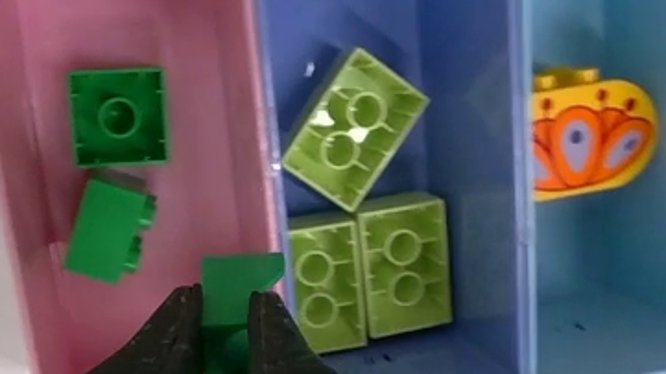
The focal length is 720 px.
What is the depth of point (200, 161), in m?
0.264
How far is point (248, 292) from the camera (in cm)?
15.8
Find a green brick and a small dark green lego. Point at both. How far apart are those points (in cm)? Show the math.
Green brick: pixel (364, 111), depth ~ 25.3 cm
Small dark green lego: pixel (118, 105), depth ~ 24.0 cm
Difference across the image ~ 8.4 cm
Depth difference = 25.3 - 24.0 = 1.3 cm
Distance = sqrt(difference across the image**2 + depth difference**2) = sqrt(8.4**2 + 1.3**2) = 8.5 cm
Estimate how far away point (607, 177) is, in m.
0.255
